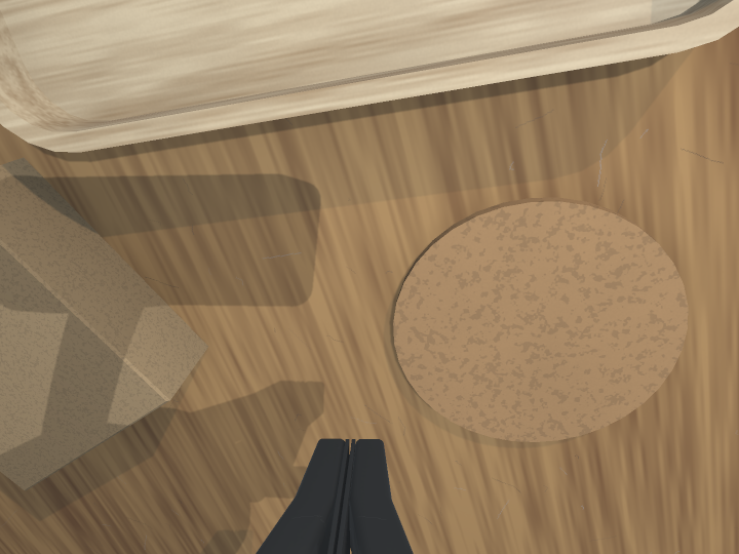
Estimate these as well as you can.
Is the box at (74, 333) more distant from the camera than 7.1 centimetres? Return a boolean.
true

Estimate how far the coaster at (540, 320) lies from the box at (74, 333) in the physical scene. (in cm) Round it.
16

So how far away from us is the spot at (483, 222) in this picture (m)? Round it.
0.17

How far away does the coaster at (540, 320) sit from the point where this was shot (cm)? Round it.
18

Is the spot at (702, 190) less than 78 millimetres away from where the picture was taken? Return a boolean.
false

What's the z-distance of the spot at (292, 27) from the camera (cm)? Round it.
15

